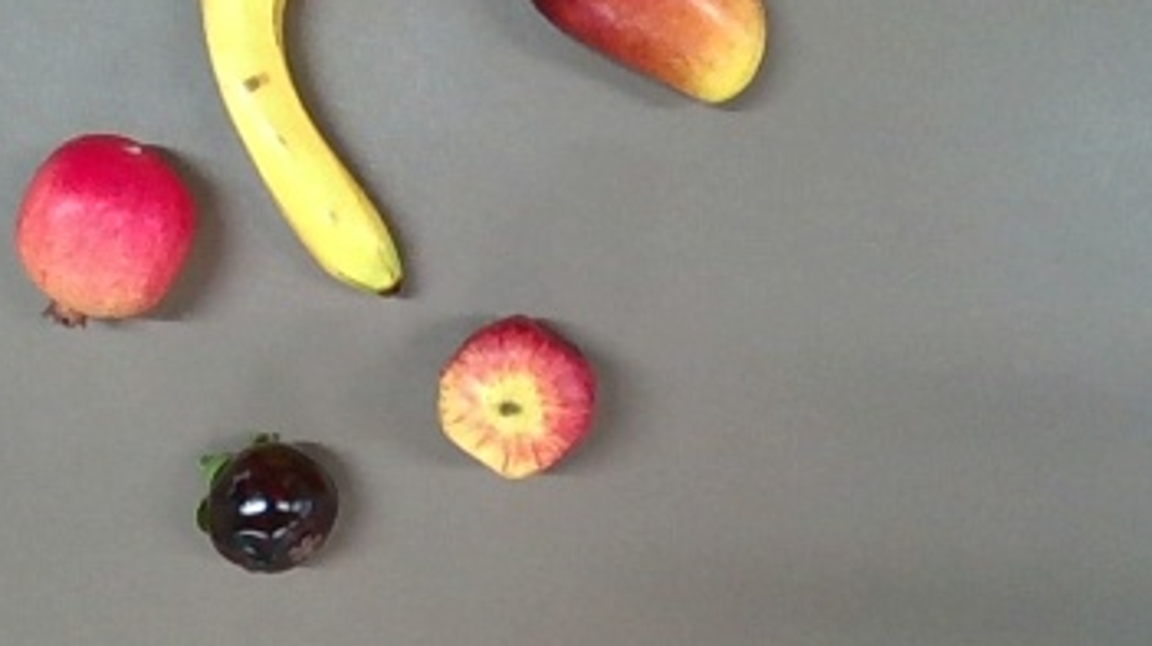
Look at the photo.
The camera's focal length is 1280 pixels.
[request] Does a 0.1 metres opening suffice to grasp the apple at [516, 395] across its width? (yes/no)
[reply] Yes
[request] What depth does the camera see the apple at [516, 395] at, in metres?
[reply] 0.536
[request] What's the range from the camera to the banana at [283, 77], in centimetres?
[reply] 54.8
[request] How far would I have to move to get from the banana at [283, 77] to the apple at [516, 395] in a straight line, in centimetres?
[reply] 17.1
